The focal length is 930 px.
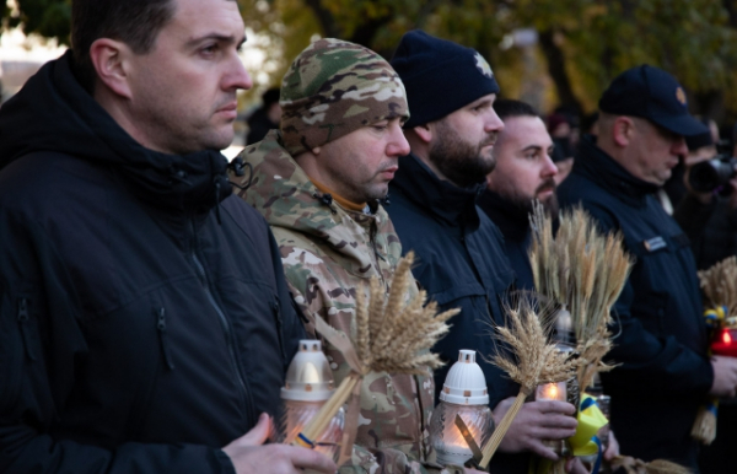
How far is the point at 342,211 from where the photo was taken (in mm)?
3059

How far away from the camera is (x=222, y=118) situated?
226 centimetres

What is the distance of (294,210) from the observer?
9.63ft

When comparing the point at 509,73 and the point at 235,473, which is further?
the point at 509,73

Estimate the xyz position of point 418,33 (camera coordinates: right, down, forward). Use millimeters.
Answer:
(233, -953, 4367)

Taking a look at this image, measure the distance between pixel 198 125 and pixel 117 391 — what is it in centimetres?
65

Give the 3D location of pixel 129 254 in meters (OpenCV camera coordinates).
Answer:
(-0.52, 0.04, 2.04)

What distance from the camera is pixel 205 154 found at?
7.29ft

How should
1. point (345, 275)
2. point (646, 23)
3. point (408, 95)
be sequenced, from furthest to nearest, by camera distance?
point (646, 23), point (408, 95), point (345, 275)

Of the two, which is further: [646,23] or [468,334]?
[646,23]

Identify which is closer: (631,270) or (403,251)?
(403,251)

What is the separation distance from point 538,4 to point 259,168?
860 centimetres

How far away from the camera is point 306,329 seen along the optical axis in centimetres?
272

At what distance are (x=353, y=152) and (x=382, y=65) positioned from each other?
1.09ft

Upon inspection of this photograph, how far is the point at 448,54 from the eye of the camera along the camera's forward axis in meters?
4.20

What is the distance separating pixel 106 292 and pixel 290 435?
52 centimetres

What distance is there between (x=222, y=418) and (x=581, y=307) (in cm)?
204

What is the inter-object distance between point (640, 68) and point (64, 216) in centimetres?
430

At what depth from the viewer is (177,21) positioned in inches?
85.9

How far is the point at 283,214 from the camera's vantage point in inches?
115

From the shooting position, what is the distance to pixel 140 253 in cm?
206

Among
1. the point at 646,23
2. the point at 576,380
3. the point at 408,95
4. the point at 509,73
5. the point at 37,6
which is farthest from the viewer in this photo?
the point at 509,73

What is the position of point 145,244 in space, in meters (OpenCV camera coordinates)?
(-0.50, 0.02, 2.07)
